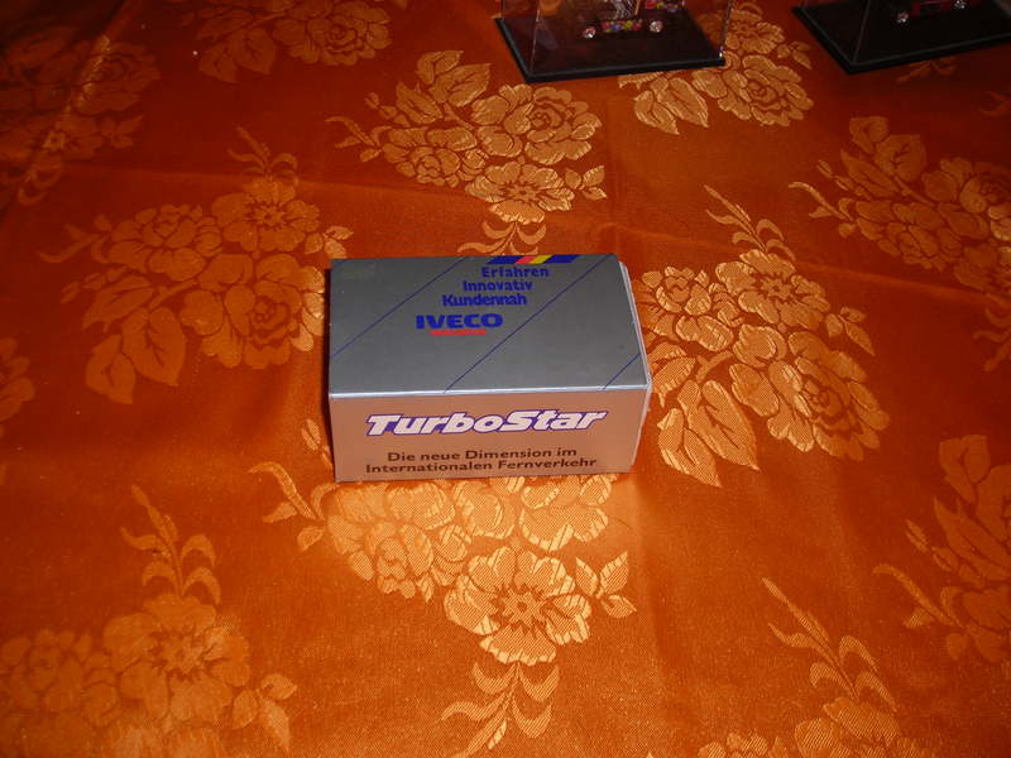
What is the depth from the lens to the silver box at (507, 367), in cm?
34.4
